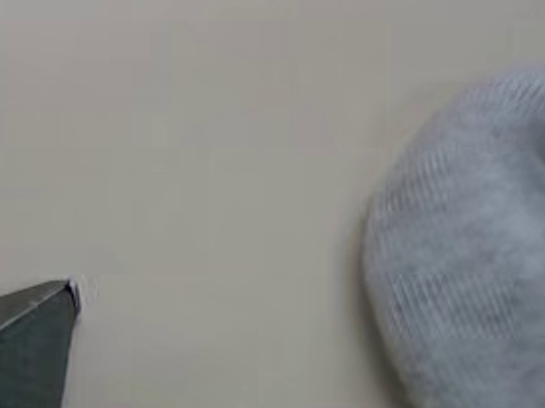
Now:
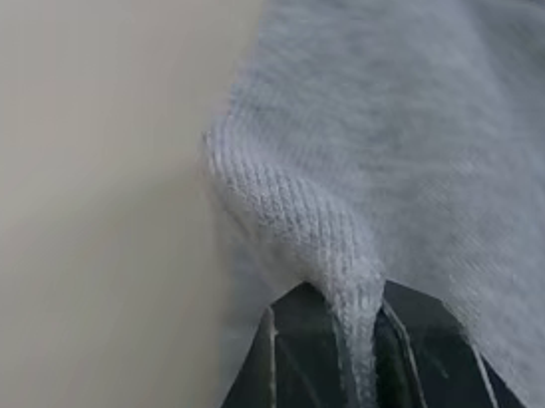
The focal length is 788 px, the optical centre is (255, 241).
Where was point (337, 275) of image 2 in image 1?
moved
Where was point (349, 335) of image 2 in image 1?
moved
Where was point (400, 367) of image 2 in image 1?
on the gripper
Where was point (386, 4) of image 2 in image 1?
out of view
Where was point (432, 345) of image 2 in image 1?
on the gripper
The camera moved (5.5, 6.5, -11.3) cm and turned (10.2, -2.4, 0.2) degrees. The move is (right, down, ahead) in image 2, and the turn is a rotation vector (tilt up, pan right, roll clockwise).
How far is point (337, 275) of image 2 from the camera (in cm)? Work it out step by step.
Match in image 1: it moved, so can't triangulate
Estimated depth: about 8.7 cm
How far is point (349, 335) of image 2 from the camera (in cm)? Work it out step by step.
Match in image 1: it moved, so can't triangulate
Estimated depth: about 8.1 cm
